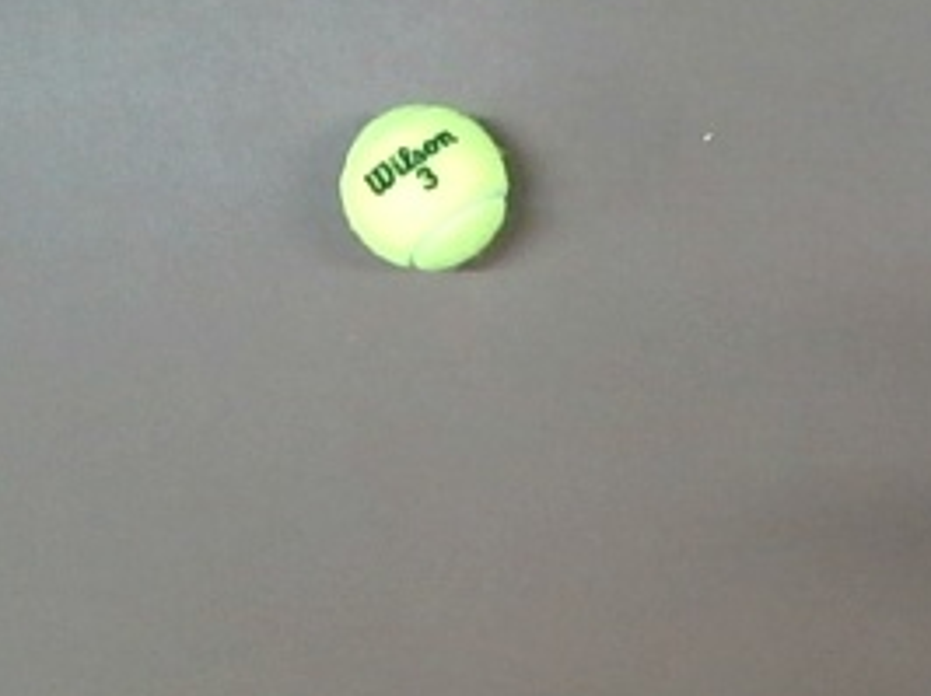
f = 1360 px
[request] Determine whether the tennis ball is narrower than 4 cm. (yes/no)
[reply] No
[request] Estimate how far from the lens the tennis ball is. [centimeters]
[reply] I'd estimate 54.5 cm.
